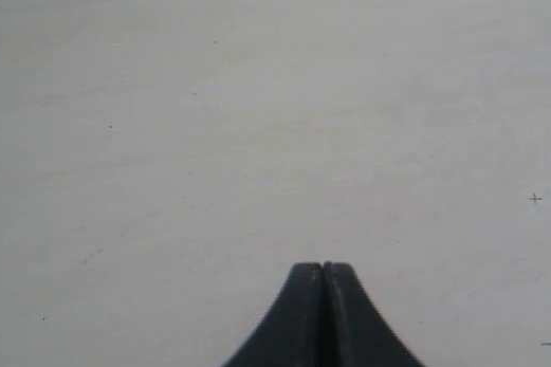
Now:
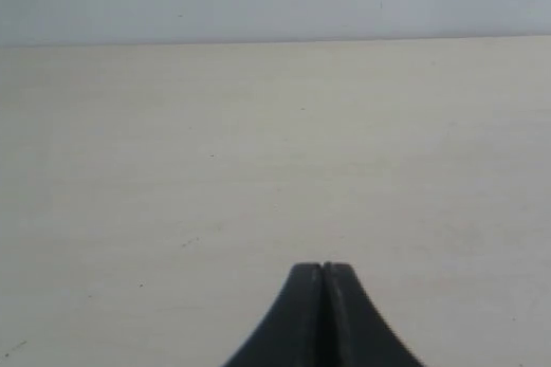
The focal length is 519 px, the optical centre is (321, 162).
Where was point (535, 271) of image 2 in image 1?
[450, 260]
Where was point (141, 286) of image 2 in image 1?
[45, 318]
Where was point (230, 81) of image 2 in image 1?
[130, 3]
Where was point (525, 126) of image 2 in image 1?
[468, 52]
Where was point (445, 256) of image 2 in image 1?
[362, 250]
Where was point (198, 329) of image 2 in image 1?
out of view
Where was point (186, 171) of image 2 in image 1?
[85, 154]
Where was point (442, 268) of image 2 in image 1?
[358, 265]
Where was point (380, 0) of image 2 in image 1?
out of view
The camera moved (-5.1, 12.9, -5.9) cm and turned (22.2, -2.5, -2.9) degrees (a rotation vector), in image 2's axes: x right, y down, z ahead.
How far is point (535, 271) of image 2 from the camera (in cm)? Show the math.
Same point in image 1: (450, 260)
Lens distortion: small
Corrected for the turn = (450, 260) rotated by (-22.2, 2.5, 2.9) degrees = (488, 510)
Disparity in y = 510 - 271 = 239 px
Pixels from centre = 510 - 162 = 348 px
Depth = (focal length × move down - pixels from centre × move ahead) / disparity = (519 × 12.9 - 348 × (-5.9)) / 239 = (6695.1 - (-2053.2)) / 239 = 8748.3 / 239 = 36.6 cm
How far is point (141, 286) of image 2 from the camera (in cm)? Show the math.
Same point in image 1: (45, 318)
Lens distortion: small
Corrected for the turn = (45, 318) rotated by (-22.2, 2.5, 2.9) degrees = (3, 554)
Disparity in y = 554 - 286 = 268 px
Pixels from centre = 554 - 162 = 392 px
Depth = (focal length × move down - pixels from centre × move ahead) / disparity = (519 × 12.9 - 392 × (-5.9)) / 268 = (6695.1 - (-2312.8)) / 268 = 9007.9 / 268 = 33.6 cm
